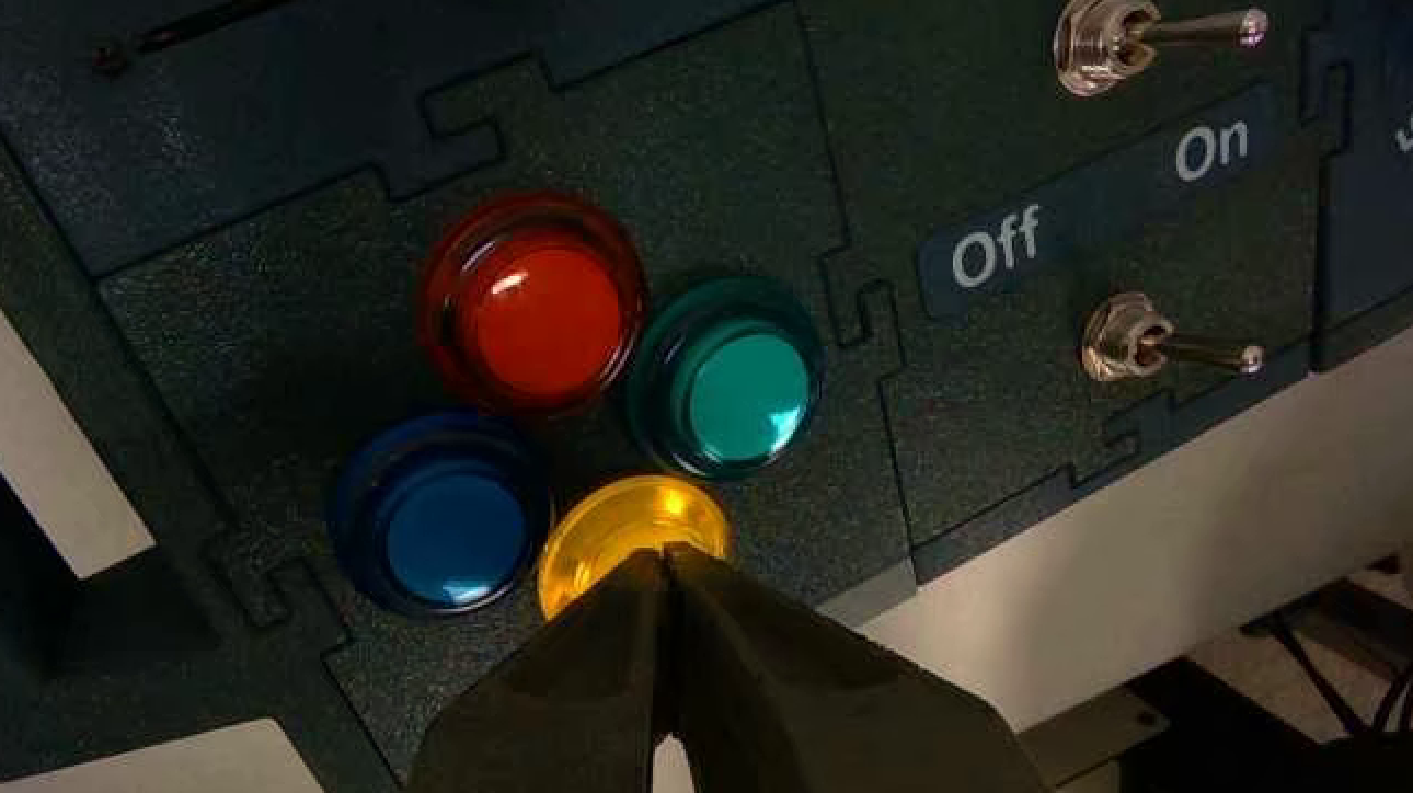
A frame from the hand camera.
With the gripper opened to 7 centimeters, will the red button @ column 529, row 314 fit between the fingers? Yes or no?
Yes.
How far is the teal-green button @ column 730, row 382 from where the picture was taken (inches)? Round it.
5 inches.
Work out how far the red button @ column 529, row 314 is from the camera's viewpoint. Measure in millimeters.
123 millimeters.
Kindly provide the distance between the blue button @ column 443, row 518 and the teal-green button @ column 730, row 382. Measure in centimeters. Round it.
4 centimeters.
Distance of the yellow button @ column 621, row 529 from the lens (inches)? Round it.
6 inches.
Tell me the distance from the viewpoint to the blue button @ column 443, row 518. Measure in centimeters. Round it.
13 centimeters.
